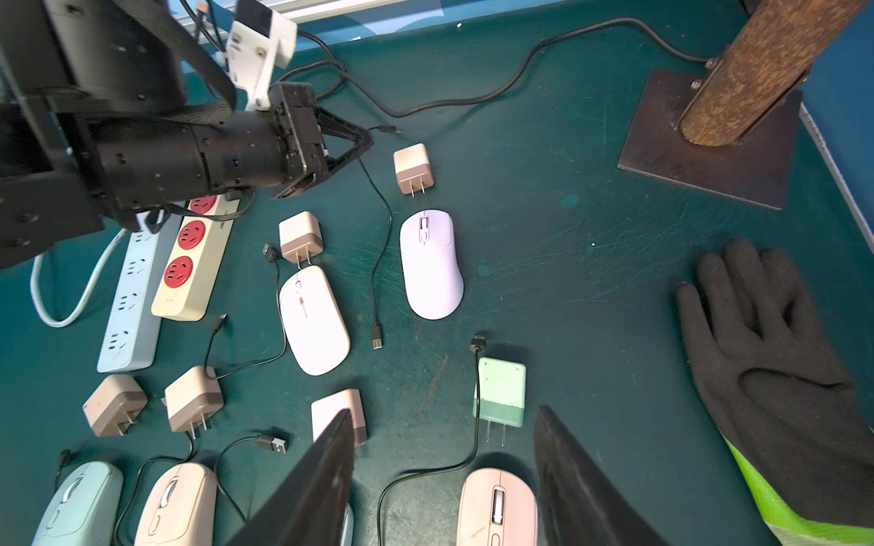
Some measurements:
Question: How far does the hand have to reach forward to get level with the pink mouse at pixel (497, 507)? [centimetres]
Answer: Approximately 6.8 centimetres.

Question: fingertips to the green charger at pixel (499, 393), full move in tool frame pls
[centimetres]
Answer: The fingertips will meet the green charger at pixel (499, 393) after a gripper-frame move of 5.3 centimetres to the right, 12.4 centimetres down and 12.5 centimetres forward.

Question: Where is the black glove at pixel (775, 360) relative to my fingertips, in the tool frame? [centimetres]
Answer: Using the gripper's own axes, the move from the fingertips to the black glove at pixel (775, 360) is 26.4 centimetres to the right, 8.5 centimetres down and 12.1 centimetres forward.

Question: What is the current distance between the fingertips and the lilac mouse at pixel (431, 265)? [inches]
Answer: The fingertips are 8.6 inches from the lilac mouse at pixel (431, 265).

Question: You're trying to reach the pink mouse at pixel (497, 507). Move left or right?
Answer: Going by the photo, right.

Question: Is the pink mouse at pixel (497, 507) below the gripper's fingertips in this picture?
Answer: Yep.

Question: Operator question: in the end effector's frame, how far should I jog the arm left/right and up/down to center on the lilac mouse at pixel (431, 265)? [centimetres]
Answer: To center the lilac mouse at pixel (431, 265) on the tool axis, the gripper moves 0.7 centimetres to the left and 5.4 centimetres down.

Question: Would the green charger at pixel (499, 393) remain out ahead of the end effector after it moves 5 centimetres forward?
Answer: Yep.

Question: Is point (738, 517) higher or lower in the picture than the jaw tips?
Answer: Point (738, 517) is lower in the picture.

